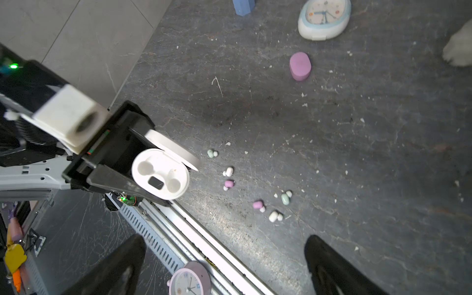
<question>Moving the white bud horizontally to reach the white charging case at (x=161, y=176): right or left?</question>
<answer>Left</answer>
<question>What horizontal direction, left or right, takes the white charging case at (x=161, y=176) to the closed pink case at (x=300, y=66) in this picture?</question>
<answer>Right</answer>
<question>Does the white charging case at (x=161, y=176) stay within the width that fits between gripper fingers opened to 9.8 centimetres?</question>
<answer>Yes</answer>
